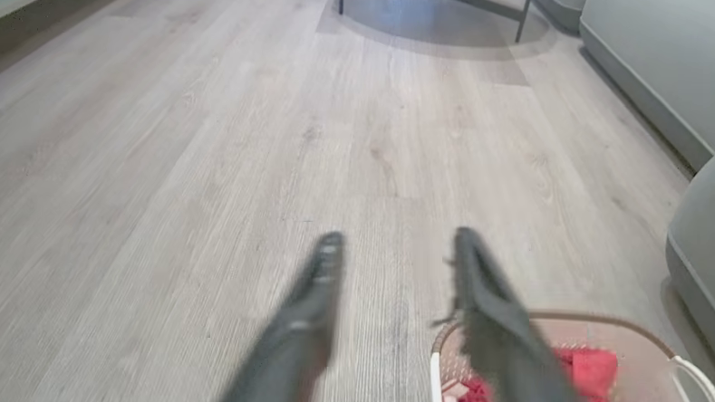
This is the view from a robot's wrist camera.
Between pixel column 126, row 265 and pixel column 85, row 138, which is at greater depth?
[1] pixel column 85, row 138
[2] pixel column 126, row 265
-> 1
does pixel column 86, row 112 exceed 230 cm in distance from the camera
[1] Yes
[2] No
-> 2
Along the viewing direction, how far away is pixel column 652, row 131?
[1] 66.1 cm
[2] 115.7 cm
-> 2
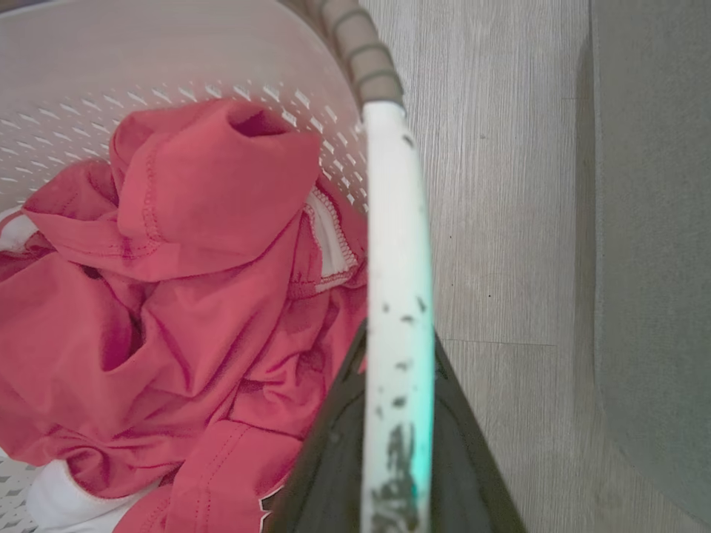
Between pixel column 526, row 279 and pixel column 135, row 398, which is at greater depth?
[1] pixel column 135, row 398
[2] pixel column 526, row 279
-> 2
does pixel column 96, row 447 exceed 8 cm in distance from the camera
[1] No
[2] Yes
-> 2
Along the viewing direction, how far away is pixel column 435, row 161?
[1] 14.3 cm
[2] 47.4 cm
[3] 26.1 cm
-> 2
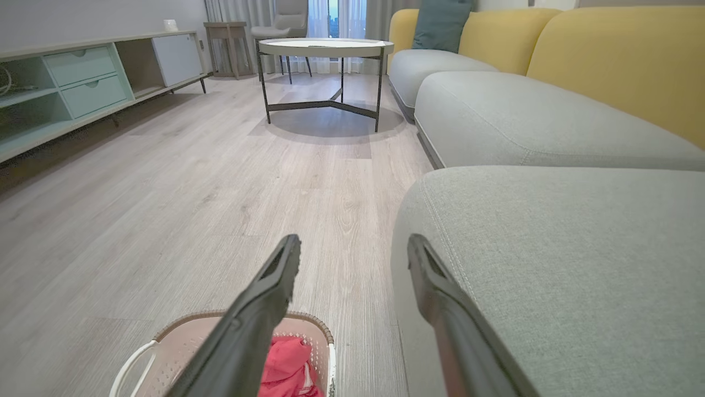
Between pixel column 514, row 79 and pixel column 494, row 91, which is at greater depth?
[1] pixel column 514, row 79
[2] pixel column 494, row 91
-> 1
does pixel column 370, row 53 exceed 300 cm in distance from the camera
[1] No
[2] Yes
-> 1
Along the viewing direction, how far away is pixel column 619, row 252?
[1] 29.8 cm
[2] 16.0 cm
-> 1
